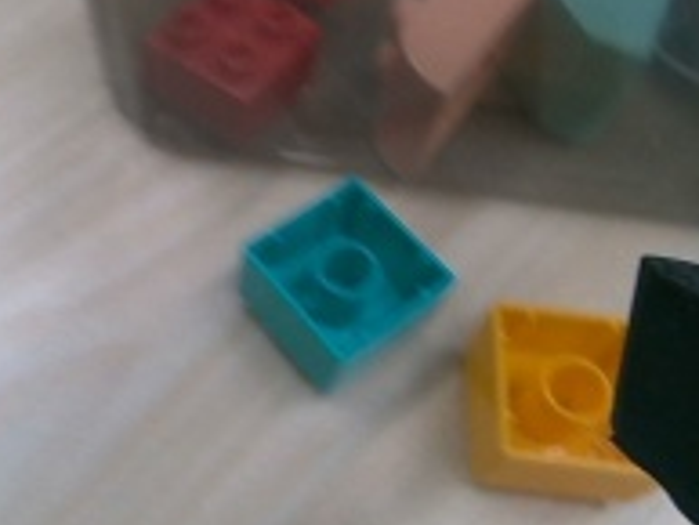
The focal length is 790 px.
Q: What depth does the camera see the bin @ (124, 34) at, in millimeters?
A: 163 millimeters
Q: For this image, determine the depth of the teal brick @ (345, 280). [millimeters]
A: 173 millimeters
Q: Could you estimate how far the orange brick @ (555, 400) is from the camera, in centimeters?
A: 16.6 centimeters
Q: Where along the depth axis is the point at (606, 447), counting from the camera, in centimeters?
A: 16.1 centimeters
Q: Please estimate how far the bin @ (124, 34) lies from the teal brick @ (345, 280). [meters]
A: 0.071 meters
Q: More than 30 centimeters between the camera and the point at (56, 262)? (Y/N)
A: N
